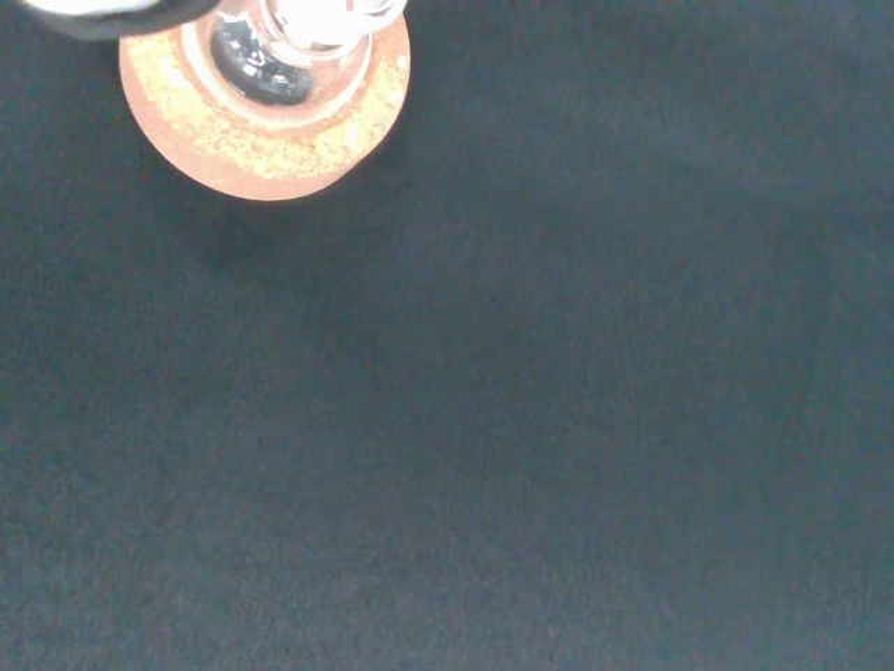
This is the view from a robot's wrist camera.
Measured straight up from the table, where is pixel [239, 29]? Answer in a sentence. Relative to the table, the height of pixel [239, 29] is 0.043 m.
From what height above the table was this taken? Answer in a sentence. The camera is 0.262 m above the table.
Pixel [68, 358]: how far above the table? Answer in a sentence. Pixel [68, 358] is 0.000 m above the table.
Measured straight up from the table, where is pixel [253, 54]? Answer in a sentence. Pixel [253, 54] is 0.041 m above the table.
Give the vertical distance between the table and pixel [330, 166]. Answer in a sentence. Measured up from the table, pixel [330, 166] is at 0.028 m.
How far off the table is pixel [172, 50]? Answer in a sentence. Pixel [172, 50] is 0.032 m above the table.
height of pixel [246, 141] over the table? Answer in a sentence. Measured up from the table, pixel [246, 141] is at 0.030 m.
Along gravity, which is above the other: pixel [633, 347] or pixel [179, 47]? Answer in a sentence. Of pixel [633, 347] and pixel [179, 47], pixel [179, 47] is higher.
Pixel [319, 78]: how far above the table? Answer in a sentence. Measured up from the table, pixel [319, 78] is at 0.038 m.
